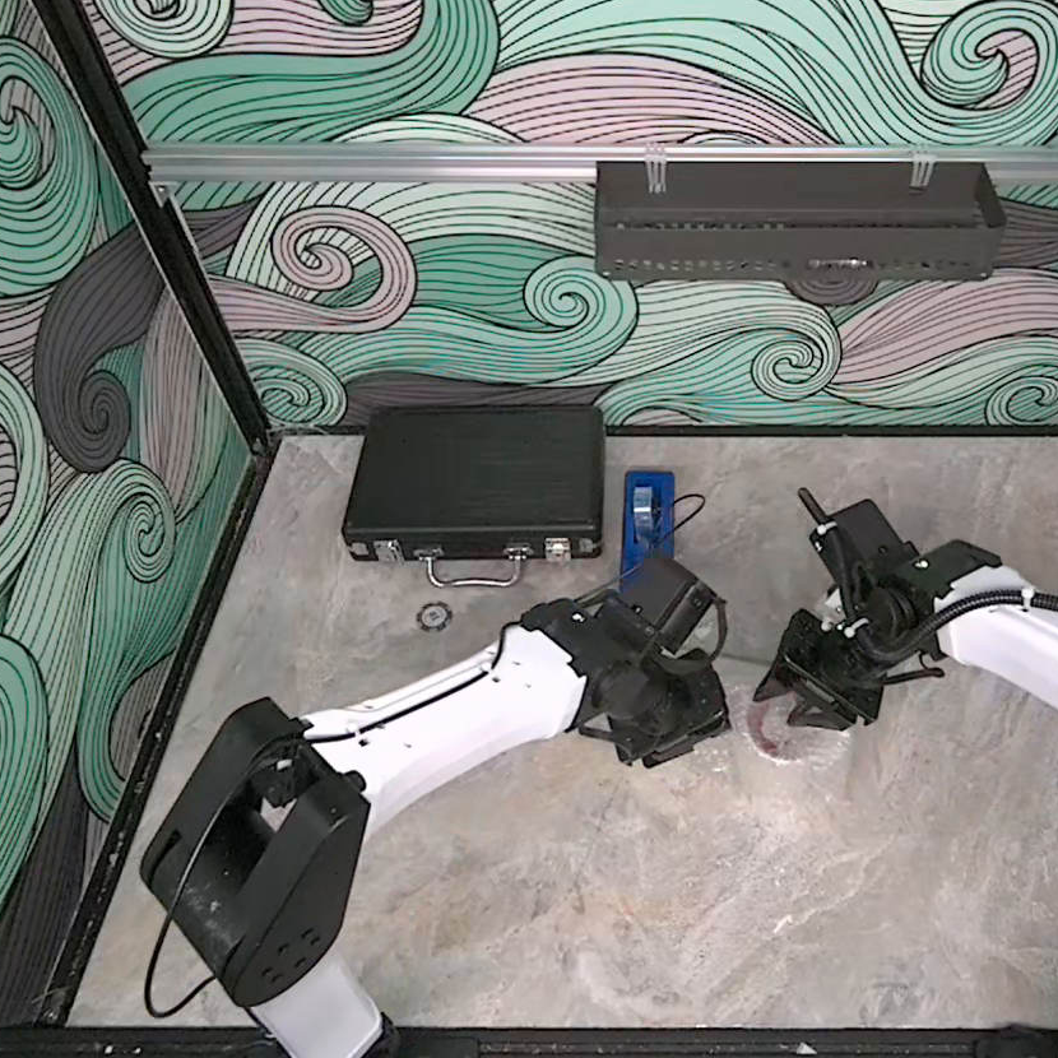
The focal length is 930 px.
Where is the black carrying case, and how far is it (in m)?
(416, 490), 1.101 m
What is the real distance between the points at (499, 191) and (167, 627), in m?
0.623
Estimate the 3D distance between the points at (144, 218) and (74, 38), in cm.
19.1
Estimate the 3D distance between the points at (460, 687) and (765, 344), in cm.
76.0
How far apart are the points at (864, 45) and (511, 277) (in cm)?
46.4
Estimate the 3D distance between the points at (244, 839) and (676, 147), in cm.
77.4
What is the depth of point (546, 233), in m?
1.066
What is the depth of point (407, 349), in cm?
117.0
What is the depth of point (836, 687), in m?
0.792
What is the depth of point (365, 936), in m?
0.833
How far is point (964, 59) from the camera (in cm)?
90.6
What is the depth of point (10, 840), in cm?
80.8
